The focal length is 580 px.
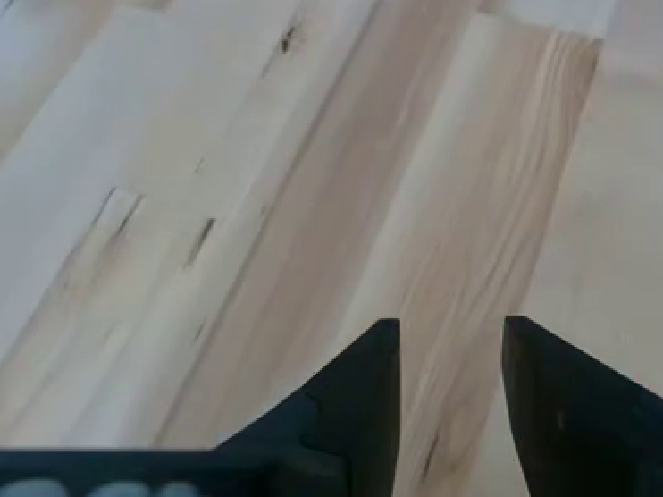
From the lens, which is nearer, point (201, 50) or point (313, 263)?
point (313, 263)

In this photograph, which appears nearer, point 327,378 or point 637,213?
point 327,378

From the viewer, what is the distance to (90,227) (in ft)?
0.61

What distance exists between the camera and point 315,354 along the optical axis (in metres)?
0.15

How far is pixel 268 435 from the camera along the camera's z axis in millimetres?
65

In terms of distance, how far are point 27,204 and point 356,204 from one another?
106 mm

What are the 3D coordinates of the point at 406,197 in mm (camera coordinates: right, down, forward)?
(22, -15, 168)

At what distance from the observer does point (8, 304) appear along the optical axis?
18.2 cm

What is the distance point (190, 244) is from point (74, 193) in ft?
0.15

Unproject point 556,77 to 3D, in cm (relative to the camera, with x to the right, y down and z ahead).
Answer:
(7.1, -5.4, 17.3)

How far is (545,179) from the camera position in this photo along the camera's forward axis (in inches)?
6.30

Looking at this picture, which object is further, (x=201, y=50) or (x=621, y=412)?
(x=201, y=50)

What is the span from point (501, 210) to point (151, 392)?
107 millimetres

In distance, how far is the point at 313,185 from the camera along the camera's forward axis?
0.18 m

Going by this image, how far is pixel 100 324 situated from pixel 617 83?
16.9 centimetres

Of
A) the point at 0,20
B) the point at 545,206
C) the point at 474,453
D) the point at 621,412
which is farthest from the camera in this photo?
the point at 0,20

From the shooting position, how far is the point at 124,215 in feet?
0.61

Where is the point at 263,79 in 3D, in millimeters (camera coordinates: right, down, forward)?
(-22, -57, 198)

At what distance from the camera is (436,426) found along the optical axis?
0.14m

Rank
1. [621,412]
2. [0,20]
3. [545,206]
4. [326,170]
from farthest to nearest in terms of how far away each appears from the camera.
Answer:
[0,20]
[326,170]
[545,206]
[621,412]

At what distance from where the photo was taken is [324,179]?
0.18 metres

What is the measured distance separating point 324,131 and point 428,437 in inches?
3.83
